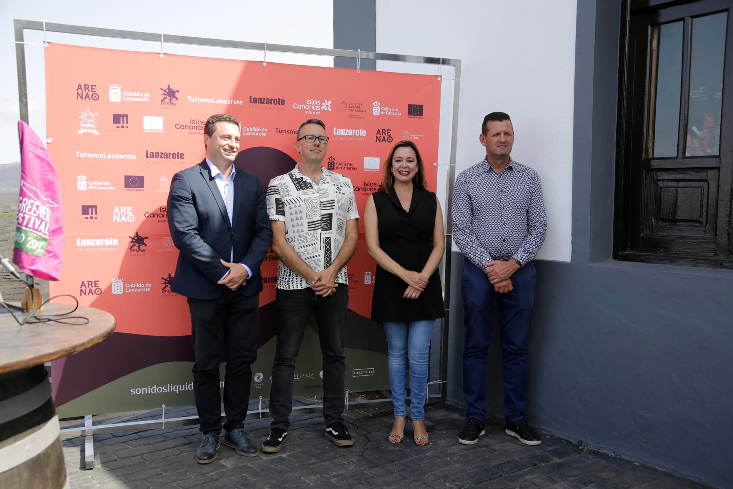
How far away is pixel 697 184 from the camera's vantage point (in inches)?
129

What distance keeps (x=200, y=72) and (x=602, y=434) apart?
3426 mm

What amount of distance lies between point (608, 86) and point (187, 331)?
314 centimetres

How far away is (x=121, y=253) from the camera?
141 inches

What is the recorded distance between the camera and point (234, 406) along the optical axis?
347 centimetres

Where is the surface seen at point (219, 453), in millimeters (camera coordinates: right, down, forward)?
(-887, 1263, 3406)

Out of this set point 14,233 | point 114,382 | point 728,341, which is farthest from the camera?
point 114,382

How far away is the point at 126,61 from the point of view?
11.5ft

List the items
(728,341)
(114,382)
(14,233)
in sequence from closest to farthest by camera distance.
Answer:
(14,233) < (728,341) < (114,382)

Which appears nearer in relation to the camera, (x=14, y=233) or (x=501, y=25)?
(x=14, y=233)

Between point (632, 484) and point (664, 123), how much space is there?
2.11 m

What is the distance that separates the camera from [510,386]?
12.1ft

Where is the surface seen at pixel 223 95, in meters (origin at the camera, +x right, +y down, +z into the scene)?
(-0.95, -0.99, 3.73)

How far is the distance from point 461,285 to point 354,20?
385 cm

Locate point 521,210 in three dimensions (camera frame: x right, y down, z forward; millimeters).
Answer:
(992, -220, 3600)

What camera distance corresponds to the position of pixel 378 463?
3.29m

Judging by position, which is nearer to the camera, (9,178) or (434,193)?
(9,178)

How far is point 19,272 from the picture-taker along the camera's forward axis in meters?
2.29

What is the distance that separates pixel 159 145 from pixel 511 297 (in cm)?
246

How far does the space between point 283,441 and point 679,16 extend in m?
3.51

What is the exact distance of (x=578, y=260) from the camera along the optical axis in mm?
3580

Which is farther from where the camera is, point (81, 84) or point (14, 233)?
point (81, 84)

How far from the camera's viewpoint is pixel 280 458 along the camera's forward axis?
3.36m
